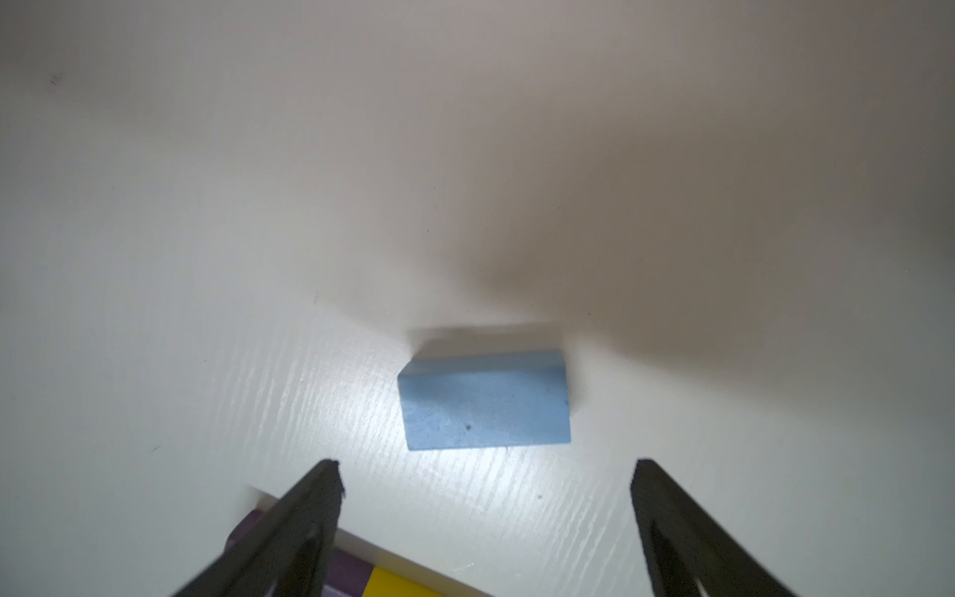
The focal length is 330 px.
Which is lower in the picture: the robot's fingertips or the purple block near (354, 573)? the purple block near (354, 573)
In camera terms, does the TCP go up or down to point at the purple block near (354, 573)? down
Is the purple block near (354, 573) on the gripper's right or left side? left
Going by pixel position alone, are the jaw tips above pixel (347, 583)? yes
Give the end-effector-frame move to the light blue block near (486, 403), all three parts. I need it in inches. right by 0.1 inches, up by 0.0 inches, forward by 1.2 inches
